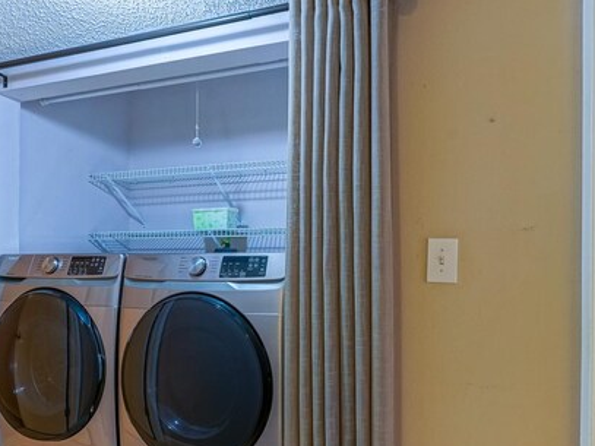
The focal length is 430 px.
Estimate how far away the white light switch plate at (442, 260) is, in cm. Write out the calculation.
Edge pixels: (442, 238), (442, 283)
Actual size ≈ 13.3 cm
Apparent size = 283 - 238 = 45 px
Depth = focal length × actual size / apparent size = 430 × 13.3 / 45 = 127.1 cm
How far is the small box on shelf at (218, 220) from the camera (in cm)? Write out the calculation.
Edge pixels: (191, 220), (239, 218)
Actual size ≈ 21.9 cm
Apparent size = √((239 - 191)² + (220 - 218)²) = 48 px
Depth = focal length × actual size / apparent size = 430 × 21.9 / 48 = 196.2 cm
